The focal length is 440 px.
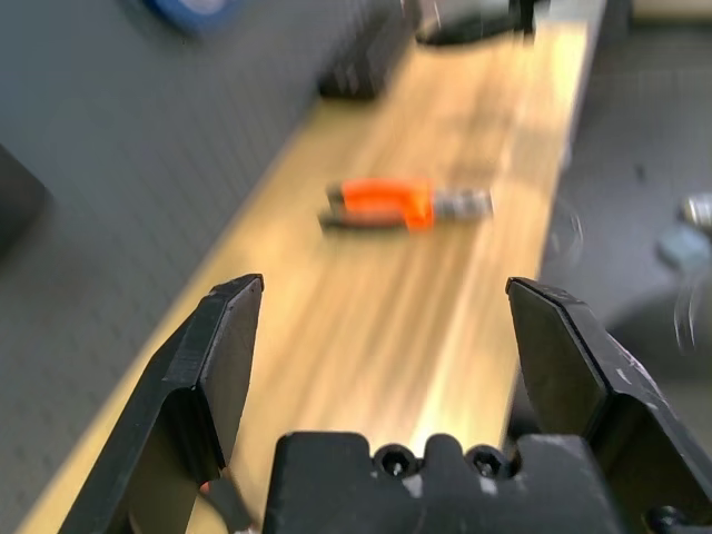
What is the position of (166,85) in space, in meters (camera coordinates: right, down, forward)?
(-0.143, -0.139, 0.333)

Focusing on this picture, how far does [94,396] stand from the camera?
328mm

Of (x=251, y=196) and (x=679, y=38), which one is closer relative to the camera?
(x=251, y=196)

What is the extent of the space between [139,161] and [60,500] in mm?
244

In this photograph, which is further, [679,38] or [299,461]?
[679,38]

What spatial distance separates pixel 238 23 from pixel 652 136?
119.6 centimetres

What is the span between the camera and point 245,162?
0.433 metres

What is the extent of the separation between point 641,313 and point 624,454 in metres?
0.403

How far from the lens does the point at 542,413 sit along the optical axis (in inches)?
3.91

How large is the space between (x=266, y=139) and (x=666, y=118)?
1.230m

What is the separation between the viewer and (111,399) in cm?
34.2

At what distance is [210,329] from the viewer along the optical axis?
3.84 inches

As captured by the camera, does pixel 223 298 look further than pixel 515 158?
No

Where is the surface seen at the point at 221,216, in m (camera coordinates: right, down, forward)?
(-0.126, -0.049, 0.418)

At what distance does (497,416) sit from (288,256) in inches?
8.68

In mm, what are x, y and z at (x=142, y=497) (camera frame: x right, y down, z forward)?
(-34, 36, 69)

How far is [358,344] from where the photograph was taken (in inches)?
13.24

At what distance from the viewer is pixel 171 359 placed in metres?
0.089

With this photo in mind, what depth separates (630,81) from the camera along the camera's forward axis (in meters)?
1.316

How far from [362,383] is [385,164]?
0.235 metres

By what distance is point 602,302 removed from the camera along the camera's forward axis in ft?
3.005

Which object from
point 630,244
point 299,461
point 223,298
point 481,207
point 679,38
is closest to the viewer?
point 299,461

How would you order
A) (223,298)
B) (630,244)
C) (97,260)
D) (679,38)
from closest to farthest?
(223,298) < (97,260) < (630,244) < (679,38)
